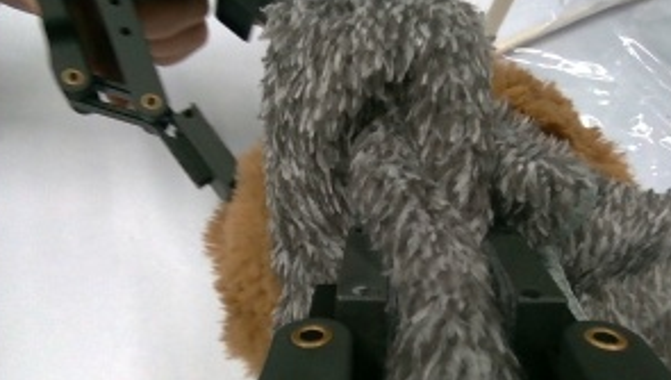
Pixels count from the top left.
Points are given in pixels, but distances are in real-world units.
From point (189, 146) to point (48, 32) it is 53 millimeters.
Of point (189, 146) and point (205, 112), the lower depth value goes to point (189, 146).
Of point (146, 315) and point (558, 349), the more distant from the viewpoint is point (146, 315).
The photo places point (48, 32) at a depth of 163 millimeters.
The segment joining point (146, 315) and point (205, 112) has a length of 135 millimeters.
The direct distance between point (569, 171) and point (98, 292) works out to 226 millimeters.
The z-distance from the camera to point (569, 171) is 99 millimeters.
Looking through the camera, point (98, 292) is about 247 millimeters away.
